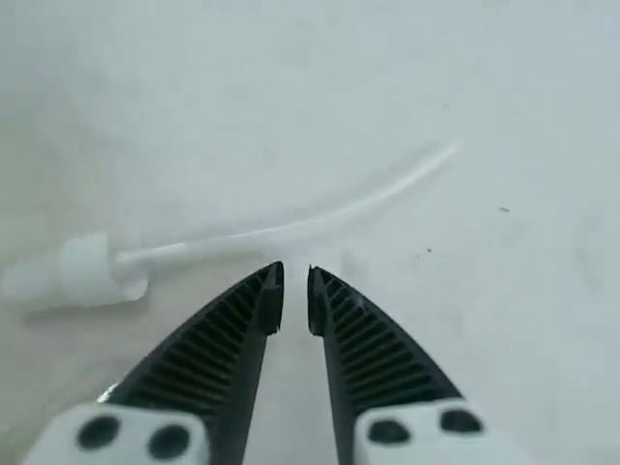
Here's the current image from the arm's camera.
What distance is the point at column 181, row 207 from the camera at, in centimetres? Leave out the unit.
15.1
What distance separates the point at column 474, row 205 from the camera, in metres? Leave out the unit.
0.151
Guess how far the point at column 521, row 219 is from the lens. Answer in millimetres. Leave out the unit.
152
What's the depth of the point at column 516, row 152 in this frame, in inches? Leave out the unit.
5.9
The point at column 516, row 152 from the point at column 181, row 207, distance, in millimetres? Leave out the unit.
117
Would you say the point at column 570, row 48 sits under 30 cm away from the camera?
Yes
